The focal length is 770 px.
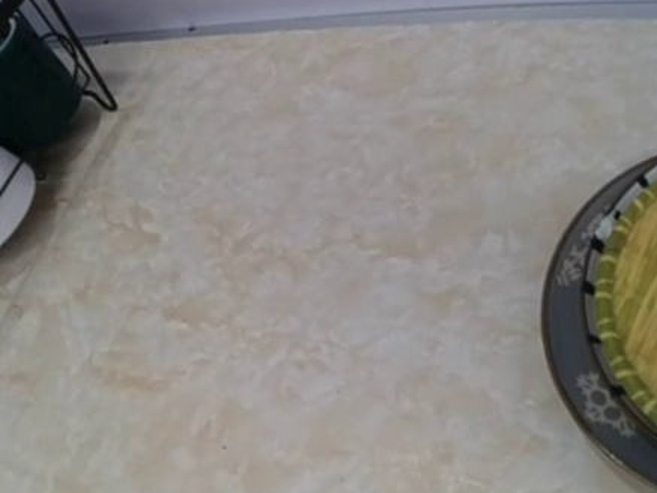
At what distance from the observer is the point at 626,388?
1.085 ft

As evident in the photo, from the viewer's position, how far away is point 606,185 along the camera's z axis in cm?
41.4

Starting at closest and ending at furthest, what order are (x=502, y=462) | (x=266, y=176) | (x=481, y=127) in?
(x=502, y=462), (x=481, y=127), (x=266, y=176)

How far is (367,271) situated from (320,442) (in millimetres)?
110

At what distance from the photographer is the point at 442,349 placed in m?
0.42

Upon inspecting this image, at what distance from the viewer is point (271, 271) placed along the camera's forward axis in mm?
489

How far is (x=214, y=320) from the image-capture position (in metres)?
0.48

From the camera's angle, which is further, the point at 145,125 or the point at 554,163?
the point at 145,125

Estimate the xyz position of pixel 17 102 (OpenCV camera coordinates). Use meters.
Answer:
(-0.249, -0.114, 0.580)

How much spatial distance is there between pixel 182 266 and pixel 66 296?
0.09 meters

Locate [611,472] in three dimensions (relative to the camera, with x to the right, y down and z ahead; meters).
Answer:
(0.136, 0.109, 0.350)

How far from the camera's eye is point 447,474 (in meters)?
0.38

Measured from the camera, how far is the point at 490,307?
16.64 inches

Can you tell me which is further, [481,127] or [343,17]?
[343,17]

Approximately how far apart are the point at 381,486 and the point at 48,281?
305 mm

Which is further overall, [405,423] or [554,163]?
[554,163]

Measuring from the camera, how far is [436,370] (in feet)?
1.35

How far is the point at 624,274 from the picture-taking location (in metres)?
0.37

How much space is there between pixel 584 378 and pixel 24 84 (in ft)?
1.53

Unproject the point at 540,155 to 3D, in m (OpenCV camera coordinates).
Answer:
(0.134, -0.057, 0.473)

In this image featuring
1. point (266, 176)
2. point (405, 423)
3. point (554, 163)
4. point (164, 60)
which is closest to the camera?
point (405, 423)

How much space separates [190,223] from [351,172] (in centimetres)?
12.1

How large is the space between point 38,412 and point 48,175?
0.23m
